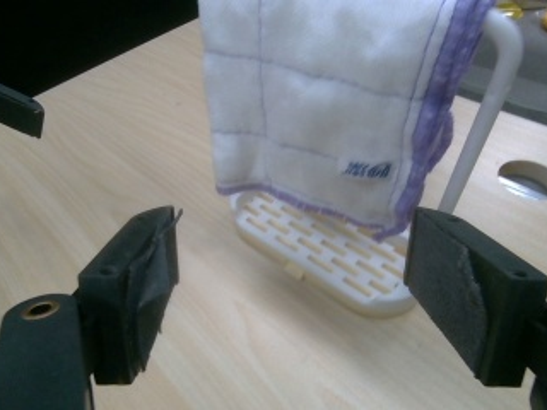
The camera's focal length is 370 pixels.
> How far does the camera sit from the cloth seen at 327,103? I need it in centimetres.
~17.2 cm
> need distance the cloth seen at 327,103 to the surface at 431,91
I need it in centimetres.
~4.4 cm
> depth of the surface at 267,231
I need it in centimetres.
~30.5 cm
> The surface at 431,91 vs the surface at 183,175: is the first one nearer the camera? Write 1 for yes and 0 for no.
1
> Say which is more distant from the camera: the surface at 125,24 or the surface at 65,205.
The surface at 125,24
